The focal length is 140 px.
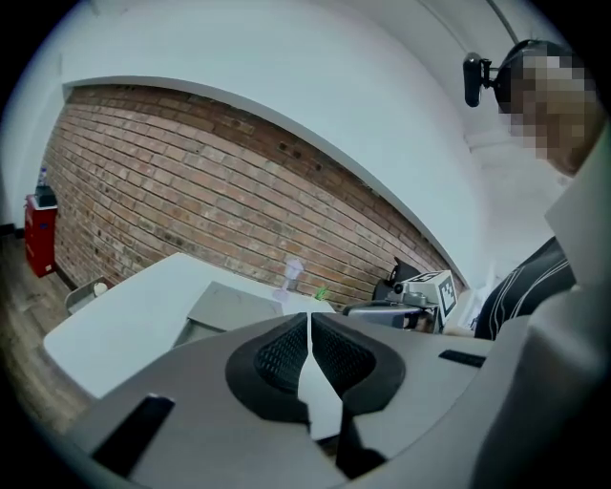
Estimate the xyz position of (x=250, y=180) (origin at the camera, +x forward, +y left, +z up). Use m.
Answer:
(0.573, 0.240, 0.277)

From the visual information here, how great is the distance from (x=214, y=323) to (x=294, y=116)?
693mm

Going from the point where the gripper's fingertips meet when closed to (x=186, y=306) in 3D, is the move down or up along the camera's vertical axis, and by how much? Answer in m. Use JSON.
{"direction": "down", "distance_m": 0.116}

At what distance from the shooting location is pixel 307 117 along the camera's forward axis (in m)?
0.45

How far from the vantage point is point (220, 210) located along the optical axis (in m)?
0.56

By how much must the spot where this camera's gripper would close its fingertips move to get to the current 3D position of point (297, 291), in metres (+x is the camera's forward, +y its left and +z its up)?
(0.621, 0.052, -0.198)

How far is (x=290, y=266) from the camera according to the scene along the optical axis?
1.907 ft

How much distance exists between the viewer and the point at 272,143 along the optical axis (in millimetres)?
565

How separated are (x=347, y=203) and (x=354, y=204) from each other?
43 millimetres

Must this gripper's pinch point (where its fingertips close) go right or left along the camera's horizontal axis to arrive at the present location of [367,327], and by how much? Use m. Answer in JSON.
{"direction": "right", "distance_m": 0.030}

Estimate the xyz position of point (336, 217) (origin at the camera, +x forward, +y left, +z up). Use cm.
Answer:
(72.0, -15.7, 13.6)

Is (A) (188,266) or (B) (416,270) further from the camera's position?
(B) (416,270)

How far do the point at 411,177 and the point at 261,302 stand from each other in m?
0.94

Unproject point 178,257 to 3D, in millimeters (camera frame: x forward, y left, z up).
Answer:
(482, 531, -57)

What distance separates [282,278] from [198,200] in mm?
528

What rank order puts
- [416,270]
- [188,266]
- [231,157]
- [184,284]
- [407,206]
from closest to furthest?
[184,284], [188,266], [231,157], [407,206], [416,270]

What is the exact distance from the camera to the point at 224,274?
572mm

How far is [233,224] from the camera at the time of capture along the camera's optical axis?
586mm

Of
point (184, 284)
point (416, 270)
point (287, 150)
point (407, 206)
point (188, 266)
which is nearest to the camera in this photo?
point (184, 284)

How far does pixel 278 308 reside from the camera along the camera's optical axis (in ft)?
1.44

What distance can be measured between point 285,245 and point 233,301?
0.36 meters

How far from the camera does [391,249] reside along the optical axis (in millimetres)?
880

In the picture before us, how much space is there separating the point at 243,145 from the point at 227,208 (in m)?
0.29

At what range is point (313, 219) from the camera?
0.69m

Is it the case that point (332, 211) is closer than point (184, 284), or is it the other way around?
point (184, 284)

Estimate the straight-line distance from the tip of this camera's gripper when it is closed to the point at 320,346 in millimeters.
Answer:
28
